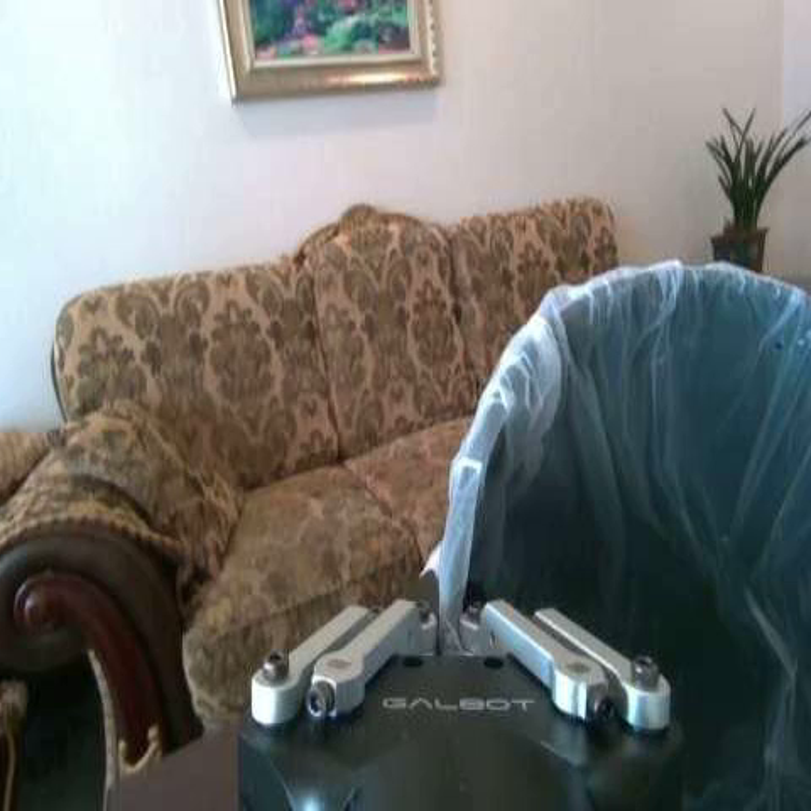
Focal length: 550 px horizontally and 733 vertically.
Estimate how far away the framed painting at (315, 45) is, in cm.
212.4
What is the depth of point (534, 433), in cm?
24.5
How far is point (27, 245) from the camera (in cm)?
171.3
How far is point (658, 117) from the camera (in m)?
2.729
